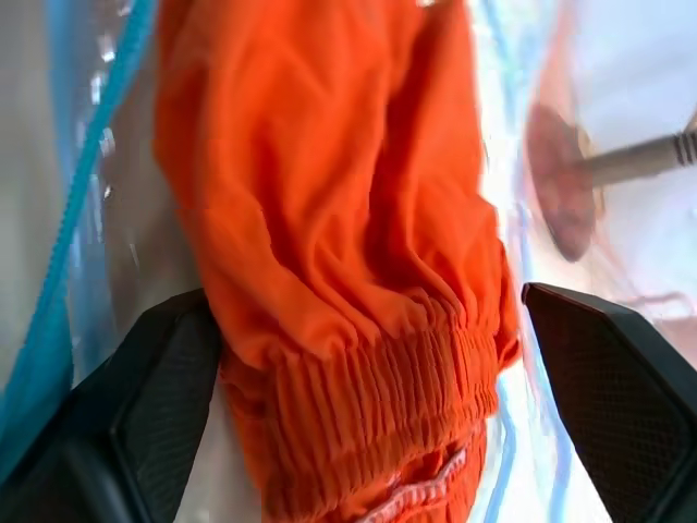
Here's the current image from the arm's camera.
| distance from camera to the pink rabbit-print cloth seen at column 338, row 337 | not found |
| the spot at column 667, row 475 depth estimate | 6.0 cm |
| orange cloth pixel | column 339, row 274 |
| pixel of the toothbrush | not in this picture |
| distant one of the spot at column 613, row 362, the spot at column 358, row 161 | the spot at column 358, row 161 |
